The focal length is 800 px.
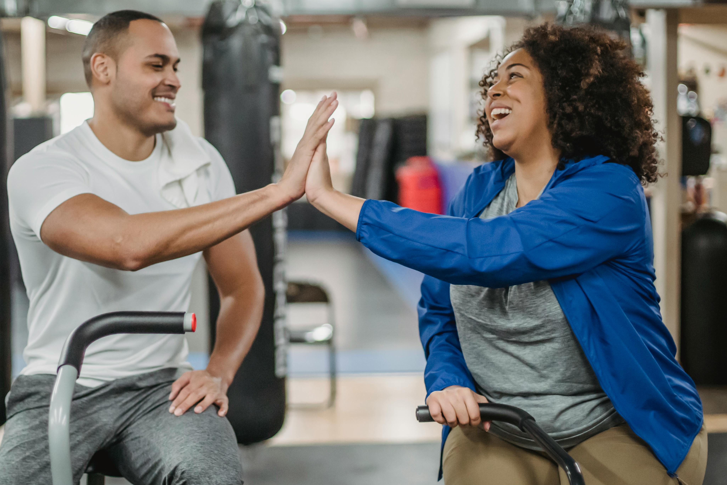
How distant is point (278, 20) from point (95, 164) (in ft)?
4.22

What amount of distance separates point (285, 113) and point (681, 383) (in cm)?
1297

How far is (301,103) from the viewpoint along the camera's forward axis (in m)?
14.2

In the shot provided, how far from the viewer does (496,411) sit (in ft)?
4.55

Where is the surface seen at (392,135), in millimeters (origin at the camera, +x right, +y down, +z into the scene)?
(444, -1661, 12477)

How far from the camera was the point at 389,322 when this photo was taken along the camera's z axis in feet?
20.6

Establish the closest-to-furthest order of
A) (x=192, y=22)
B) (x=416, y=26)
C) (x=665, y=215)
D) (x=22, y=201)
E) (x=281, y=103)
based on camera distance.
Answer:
(x=22, y=201)
(x=281, y=103)
(x=665, y=215)
(x=192, y=22)
(x=416, y=26)

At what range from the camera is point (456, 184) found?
31.7 ft

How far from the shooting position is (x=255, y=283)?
2052 mm

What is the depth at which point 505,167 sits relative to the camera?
5.82 feet

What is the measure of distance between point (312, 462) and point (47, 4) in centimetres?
232

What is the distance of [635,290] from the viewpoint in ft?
5.14

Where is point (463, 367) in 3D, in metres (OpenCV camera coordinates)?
(0.21, 0.26, 1.70)

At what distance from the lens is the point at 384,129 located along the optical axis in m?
12.5

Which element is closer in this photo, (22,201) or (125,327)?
(125,327)

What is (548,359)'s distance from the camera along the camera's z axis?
1575 mm

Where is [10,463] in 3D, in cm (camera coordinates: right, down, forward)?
(-71, 44, 160)

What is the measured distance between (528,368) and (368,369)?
3.25 m

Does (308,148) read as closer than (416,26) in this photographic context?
Yes

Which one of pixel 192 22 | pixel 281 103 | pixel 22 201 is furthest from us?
pixel 192 22

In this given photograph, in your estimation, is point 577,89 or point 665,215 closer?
point 577,89

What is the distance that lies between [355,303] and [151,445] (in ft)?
17.8

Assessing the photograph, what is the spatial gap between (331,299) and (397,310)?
1262 millimetres
